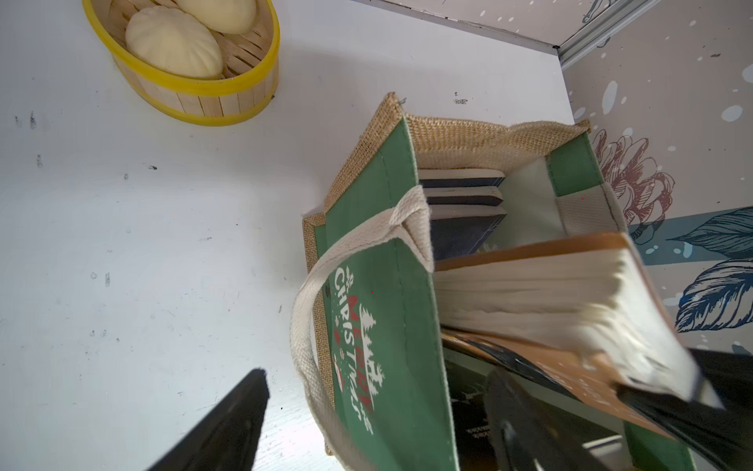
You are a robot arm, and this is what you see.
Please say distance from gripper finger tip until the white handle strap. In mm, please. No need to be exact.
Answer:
About 61 millimetres
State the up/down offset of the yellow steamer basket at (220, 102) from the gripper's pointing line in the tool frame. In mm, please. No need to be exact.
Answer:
75 millimetres up
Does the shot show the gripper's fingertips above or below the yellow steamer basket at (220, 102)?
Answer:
Below
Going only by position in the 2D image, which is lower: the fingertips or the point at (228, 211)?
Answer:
The fingertips
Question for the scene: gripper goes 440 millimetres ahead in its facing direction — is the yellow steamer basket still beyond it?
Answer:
No
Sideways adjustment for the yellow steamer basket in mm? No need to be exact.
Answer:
161 millimetres to the left
